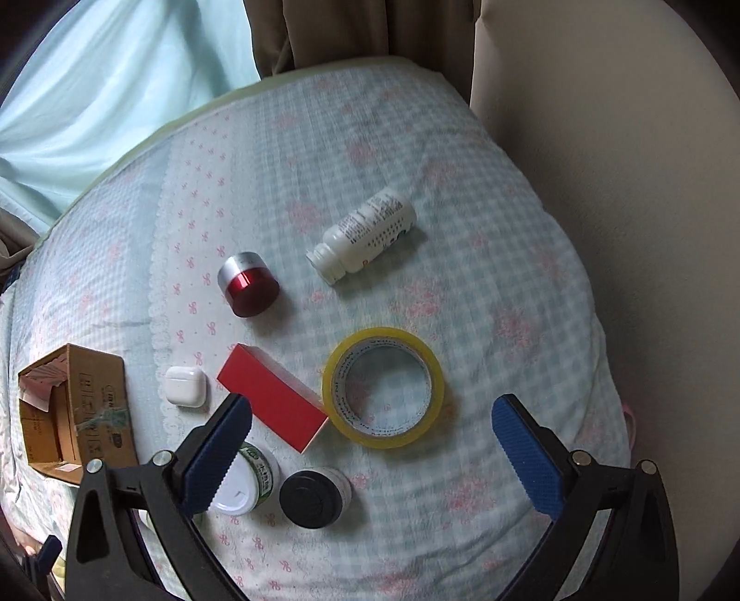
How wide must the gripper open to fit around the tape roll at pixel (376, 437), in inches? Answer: roughly 4.0 inches
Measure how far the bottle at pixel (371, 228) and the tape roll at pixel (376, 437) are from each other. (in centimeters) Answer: I get 18.6 centimeters.
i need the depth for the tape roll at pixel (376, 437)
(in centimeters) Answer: About 21.8 centimeters from the camera.
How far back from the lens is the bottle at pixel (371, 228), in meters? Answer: 0.259 meters, roughly.
